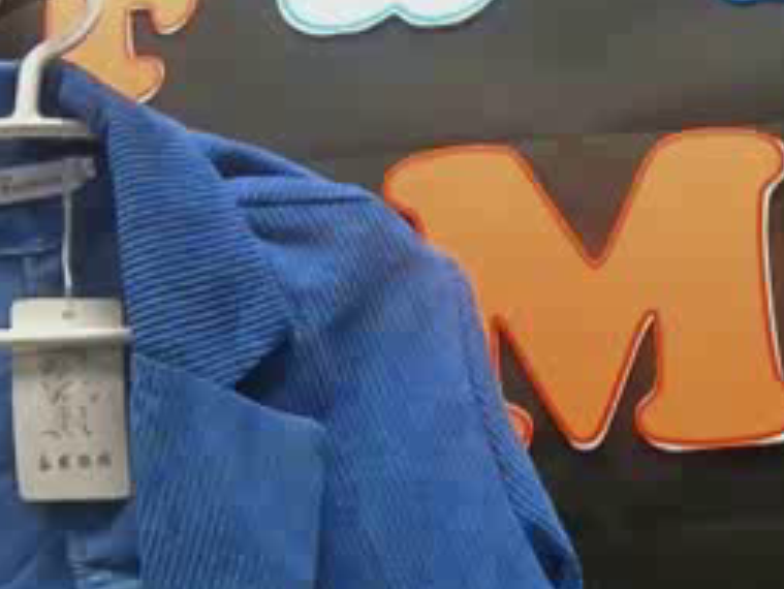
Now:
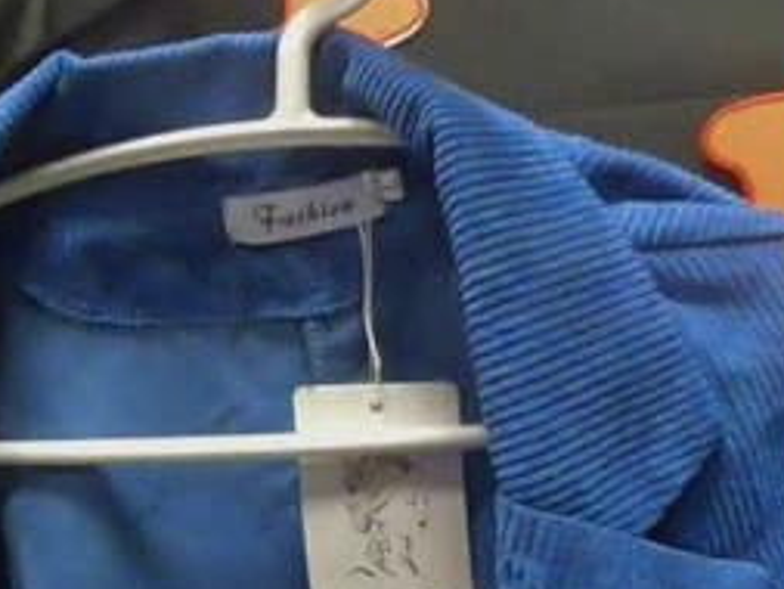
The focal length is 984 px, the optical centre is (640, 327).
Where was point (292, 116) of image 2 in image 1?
[26, 116]
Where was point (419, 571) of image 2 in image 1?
[90, 434]
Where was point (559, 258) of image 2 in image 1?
[183, 203]
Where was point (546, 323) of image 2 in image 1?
[171, 244]
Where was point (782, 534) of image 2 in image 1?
[342, 412]
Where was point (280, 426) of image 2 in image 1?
[1, 326]
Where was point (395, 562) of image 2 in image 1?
[73, 426]
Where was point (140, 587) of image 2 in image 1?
out of view
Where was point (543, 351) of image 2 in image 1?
[169, 263]
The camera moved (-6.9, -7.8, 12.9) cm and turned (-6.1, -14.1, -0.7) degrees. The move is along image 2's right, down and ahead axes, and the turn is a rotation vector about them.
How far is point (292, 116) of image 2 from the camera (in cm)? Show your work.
Match in image 1: (26, 116)
Lens distortion: too large to triangulate
Estimated depth ≈ 27.3 cm
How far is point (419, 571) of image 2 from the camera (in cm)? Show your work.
Match in image 1: (90, 434)
Lens distortion: too large to triangulate
Estimated depth ≈ 29.2 cm
